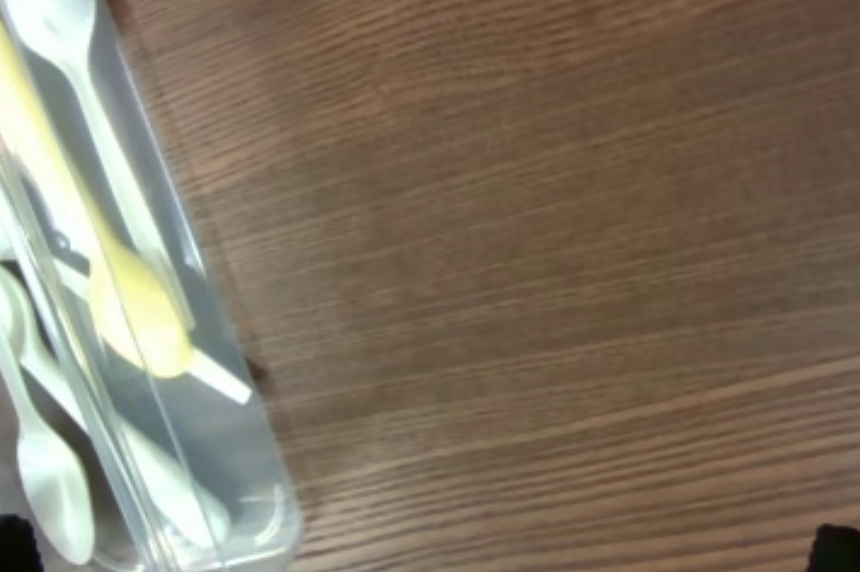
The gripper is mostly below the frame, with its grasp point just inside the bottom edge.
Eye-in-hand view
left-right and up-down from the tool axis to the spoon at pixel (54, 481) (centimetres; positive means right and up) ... (-14.8, -13.5)
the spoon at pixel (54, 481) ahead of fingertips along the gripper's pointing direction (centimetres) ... 17.7
